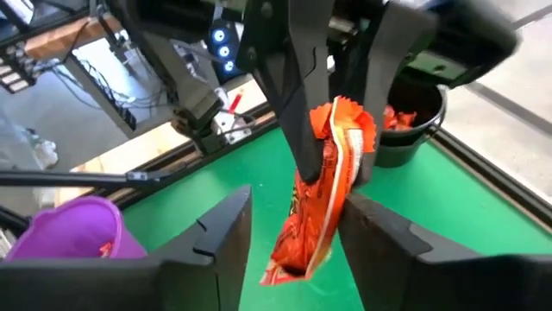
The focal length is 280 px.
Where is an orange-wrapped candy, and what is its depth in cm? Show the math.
Position in the image: (343, 125)
Edges: (298, 279), (351, 101)
Apparent size = √((351 − 298)² + (279 − 101)²) = 186 px
Physical size ≈ 7.2 cm
Distance = focal length × physical size ÷ apparent size = 280 × 7.2 ÷ 186 = 10.8 cm
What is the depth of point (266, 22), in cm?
12.1
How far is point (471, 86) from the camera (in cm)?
164.5
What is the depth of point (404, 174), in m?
0.48
